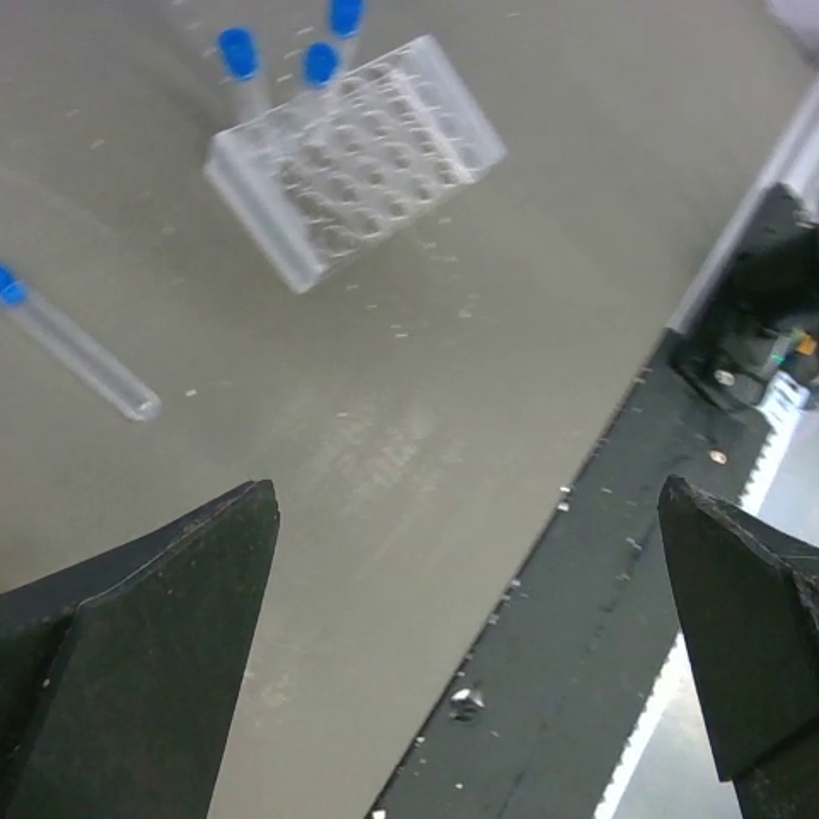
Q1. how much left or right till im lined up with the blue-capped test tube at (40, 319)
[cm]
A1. I'd say 18.3 cm to the left.

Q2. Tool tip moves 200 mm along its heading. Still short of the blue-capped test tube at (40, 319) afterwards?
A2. no

